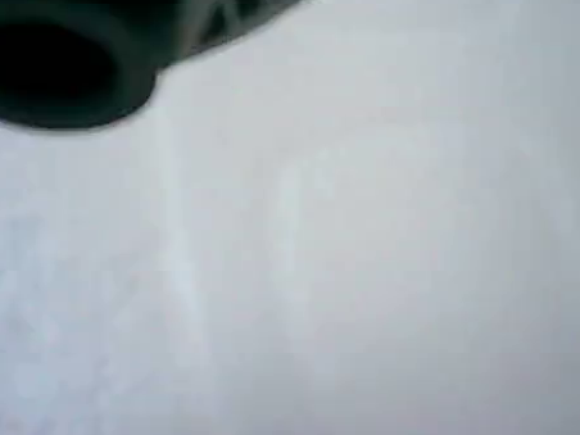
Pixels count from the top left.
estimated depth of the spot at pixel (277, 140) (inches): 8.7
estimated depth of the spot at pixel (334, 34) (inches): 8.4
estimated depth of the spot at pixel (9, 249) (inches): 9.3
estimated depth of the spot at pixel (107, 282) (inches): 9.3
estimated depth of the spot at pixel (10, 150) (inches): 8.9
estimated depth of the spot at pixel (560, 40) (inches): 8.4
